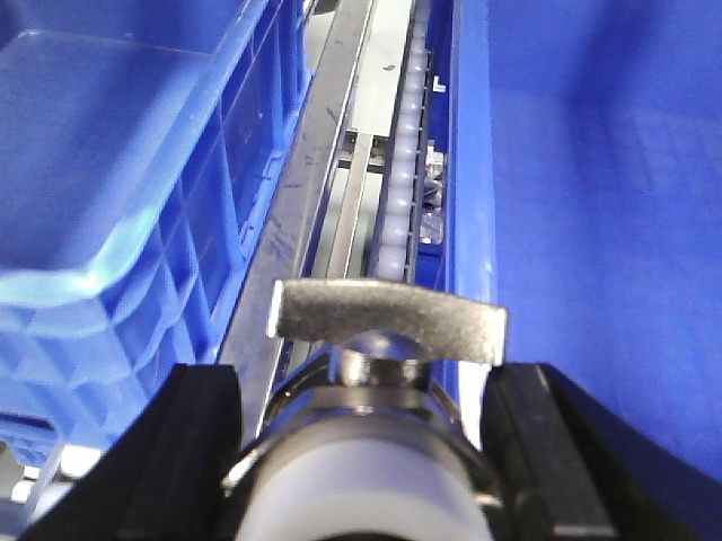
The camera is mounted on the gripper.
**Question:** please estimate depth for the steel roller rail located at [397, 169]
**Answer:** 51.7 cm

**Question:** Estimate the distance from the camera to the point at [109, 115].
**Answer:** 51.6 cm

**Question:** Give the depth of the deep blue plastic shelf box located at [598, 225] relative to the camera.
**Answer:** 46.3 cm

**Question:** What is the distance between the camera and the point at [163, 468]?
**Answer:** 7.8 cm

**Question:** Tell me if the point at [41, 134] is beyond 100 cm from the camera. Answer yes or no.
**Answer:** No

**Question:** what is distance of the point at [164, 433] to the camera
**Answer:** 8.5 cm

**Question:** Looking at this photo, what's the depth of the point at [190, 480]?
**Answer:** 7.5 cm

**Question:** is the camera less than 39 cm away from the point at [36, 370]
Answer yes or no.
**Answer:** Yes

